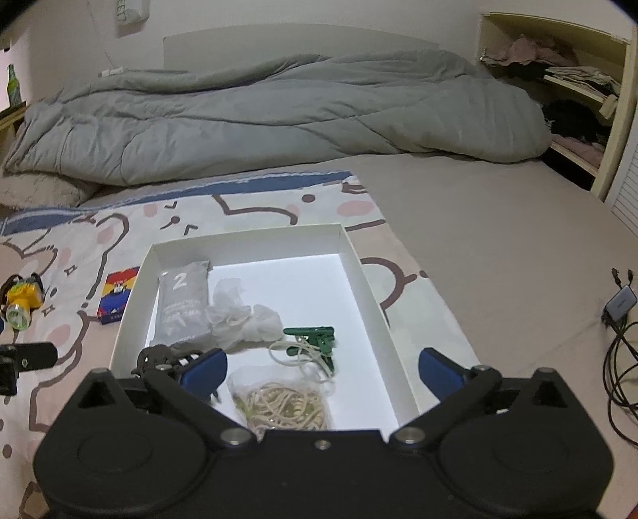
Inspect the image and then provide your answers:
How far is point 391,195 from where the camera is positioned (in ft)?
1.919

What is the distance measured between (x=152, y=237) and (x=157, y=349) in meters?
0.272

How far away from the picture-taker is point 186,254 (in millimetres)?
380

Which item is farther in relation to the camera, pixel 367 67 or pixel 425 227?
pixel 367 67

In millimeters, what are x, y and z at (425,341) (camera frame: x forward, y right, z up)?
(296, 105, -69)

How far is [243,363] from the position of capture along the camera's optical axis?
0.946ft

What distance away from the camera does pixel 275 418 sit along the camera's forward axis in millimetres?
220

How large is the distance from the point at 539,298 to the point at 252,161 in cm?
65.6

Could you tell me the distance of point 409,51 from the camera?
84.4 centimetres

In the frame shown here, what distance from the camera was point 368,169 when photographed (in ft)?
2.228

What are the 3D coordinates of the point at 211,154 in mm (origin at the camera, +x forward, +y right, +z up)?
(622, -270, 287)

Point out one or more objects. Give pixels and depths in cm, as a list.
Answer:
- white shallow box (368, 296): 31.7 cm

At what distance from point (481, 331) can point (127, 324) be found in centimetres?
42.3

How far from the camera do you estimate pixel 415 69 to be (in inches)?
33.73

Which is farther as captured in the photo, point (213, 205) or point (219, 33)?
point (219, 33)

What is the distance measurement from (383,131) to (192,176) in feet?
1.644

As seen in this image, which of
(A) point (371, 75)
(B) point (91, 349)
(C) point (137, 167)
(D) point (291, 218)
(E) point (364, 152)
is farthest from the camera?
(A) point (371, 75)

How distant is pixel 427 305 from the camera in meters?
0.329
